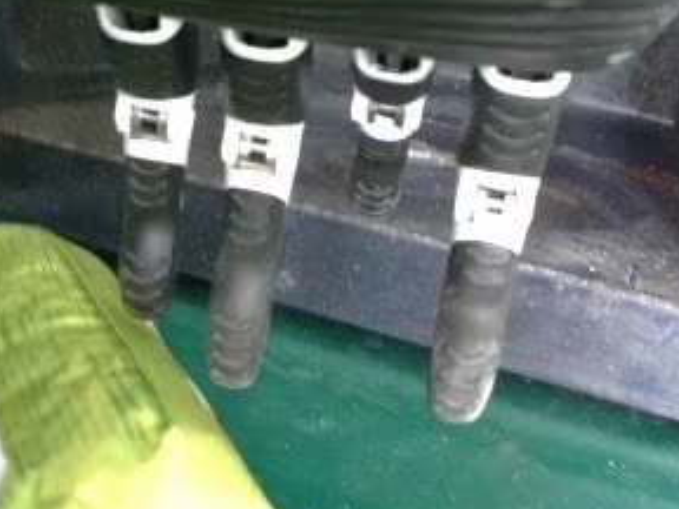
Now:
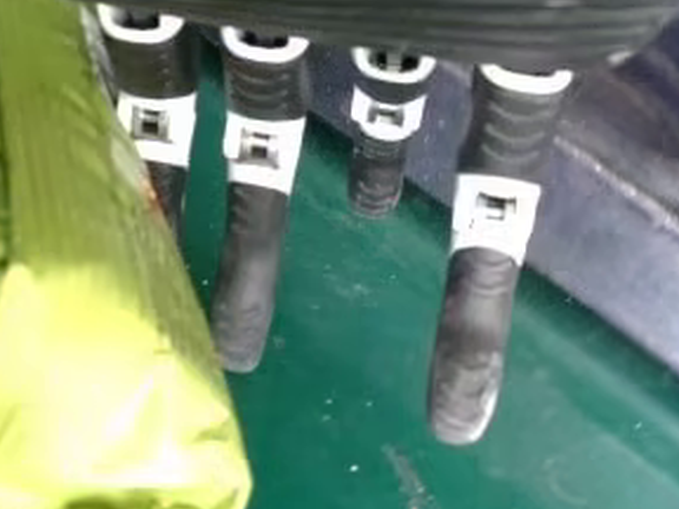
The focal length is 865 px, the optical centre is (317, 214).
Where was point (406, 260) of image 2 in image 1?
[367, 390]
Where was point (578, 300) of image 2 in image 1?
[524, 378]
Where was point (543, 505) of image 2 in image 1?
out of view
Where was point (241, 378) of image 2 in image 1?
out of view
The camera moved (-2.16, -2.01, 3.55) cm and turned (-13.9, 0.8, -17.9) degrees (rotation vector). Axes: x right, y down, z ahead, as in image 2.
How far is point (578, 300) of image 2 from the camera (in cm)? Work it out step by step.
Same point in image 1: (524, 378)
Lens distortion: too large to triangulate
Depth by eye ≈ 23.7 cm
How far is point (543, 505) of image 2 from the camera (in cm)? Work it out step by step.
Same point in image 1: out of view, so can't triangulate
Depth by eye ≈ 17.6 cm
